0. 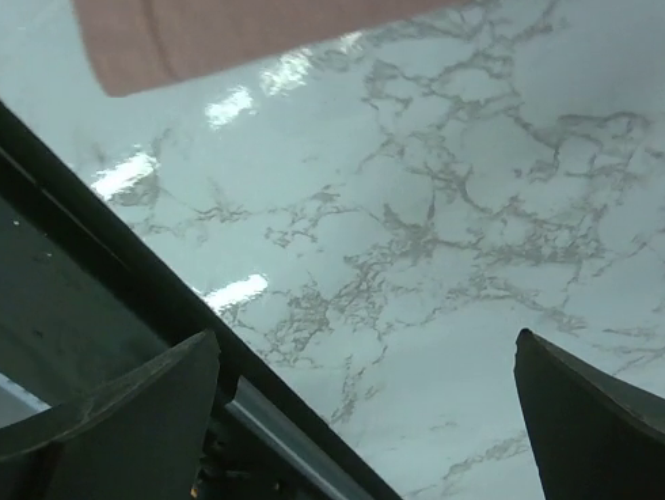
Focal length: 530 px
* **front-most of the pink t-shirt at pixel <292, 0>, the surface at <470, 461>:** the pink t-shirt at pixel <292, 0>
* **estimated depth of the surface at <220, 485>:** 0.346 meters
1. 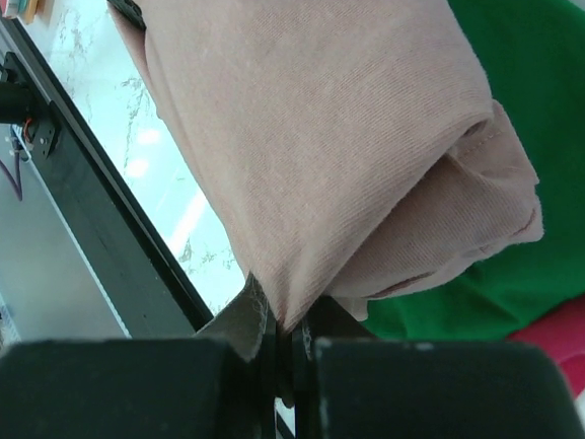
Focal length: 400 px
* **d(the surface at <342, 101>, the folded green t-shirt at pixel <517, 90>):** 0.157 meters
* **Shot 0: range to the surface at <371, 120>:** 0.205 meters
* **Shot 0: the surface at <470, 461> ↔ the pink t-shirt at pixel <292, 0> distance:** 0.291 meters
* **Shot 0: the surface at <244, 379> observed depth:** 0.341 meters
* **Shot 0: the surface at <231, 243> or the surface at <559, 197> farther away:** the surface at <231, 243>
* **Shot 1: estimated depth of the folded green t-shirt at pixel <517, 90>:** 0.208 meters
